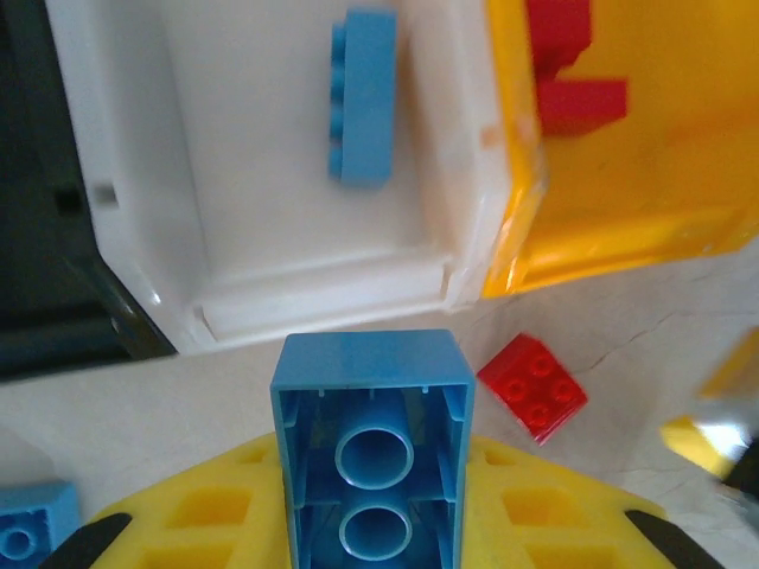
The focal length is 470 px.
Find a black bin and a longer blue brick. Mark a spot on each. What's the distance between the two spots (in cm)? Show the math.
Black bin: pixel (36, 237), depth ≈ 19.8 cm
Longer blue brick: pixel (362, 96), depth ≈ 17.4 cm
Gap in the image plane ≈ 14.9 cm
Depth gap = 19.8 - 17.4 = 2.4 cm
Total distance = √(gap in the image plane² + depth gap²) = √(14.9² + 2.4²) = 15.1 cm
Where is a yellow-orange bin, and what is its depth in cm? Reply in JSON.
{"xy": [617, 237], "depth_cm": 18.1}
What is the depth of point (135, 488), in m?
0.213
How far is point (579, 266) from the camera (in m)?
0.188
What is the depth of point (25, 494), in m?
0.199
